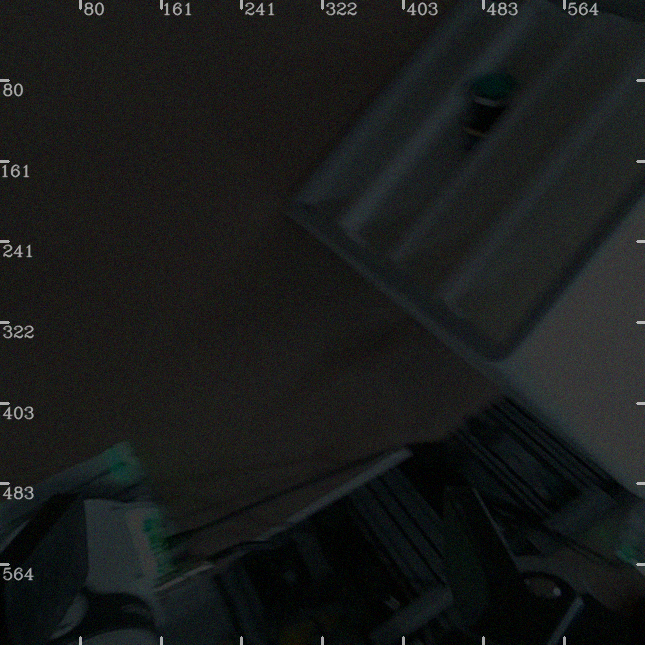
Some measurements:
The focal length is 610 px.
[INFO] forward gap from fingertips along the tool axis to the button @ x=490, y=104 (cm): 35.3
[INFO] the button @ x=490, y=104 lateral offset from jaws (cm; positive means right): 16.0
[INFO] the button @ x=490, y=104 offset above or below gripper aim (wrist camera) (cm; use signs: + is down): -17.2
